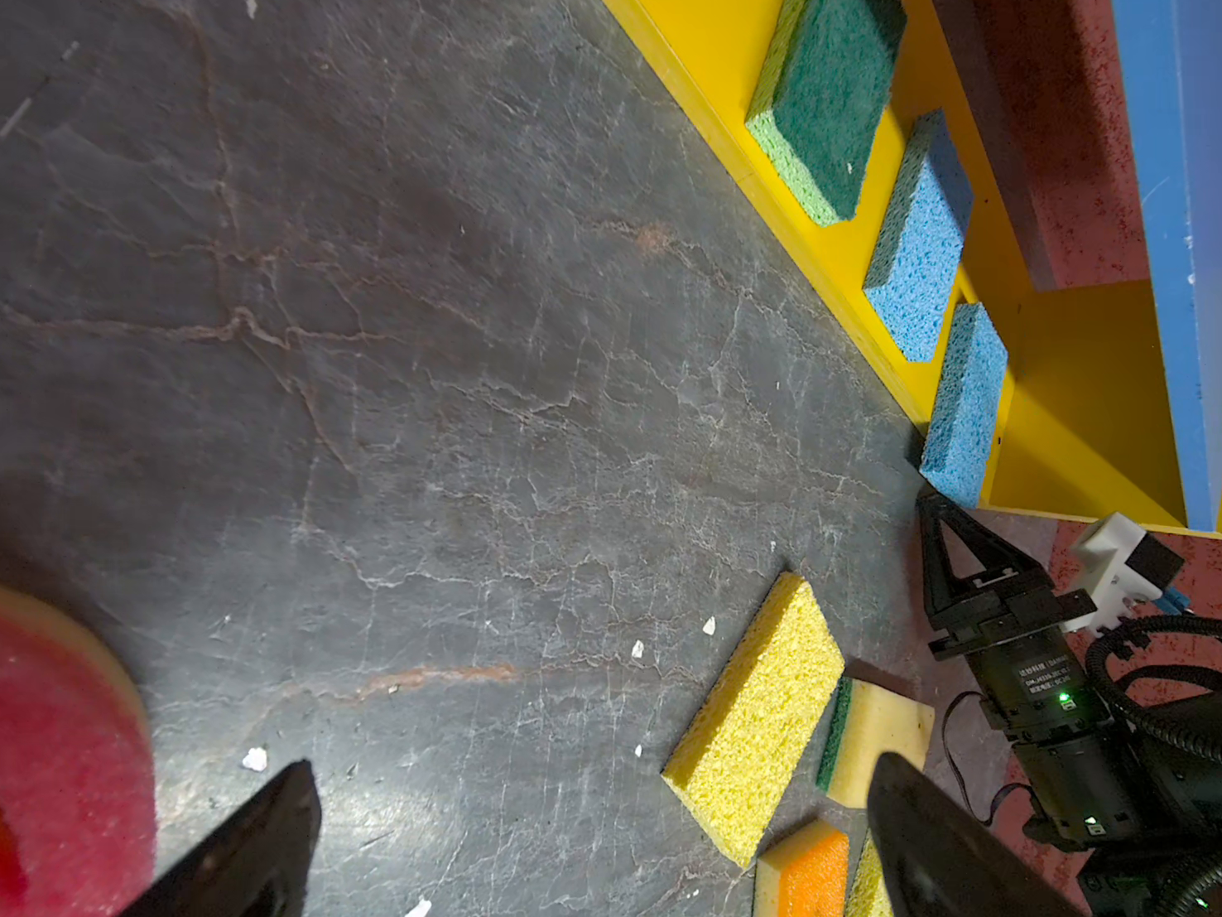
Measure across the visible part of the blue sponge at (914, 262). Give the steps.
Actual size ≈ 12.3 cm
Edges: (894, 339), (949, 135)
Size in pixels = √((949 - 894)² + (339 - 135)²) = 211 px
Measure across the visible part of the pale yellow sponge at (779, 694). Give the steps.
Actual size ≈ 12.0 cm
Edges: (701, 825), (824, 620)
Size in pixels = √((824 - 701)² + (825 - 620)²) = 239 px
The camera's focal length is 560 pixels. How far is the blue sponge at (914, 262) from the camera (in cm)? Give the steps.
Depth = focal length × actual size / size in pixels = 560 × 12.3 / 211 = 32.6 cm
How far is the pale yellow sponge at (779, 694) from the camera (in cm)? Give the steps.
Depth = focal length × actual size / size in pixels = 560 × 12.0 / 239 = 28.1 cm
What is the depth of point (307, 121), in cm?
14.8
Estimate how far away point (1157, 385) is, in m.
0.424
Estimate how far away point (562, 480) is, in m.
0.210
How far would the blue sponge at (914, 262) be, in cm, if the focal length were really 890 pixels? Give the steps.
Depth = focal length × actual size / size in pixels = 890 × 12.3 / 211 = 51.9 cm
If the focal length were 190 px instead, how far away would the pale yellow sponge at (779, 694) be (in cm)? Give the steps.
Depth = focal length × actual size / size in pixels = 190 × 12.0 / 239 = 9.5 cm
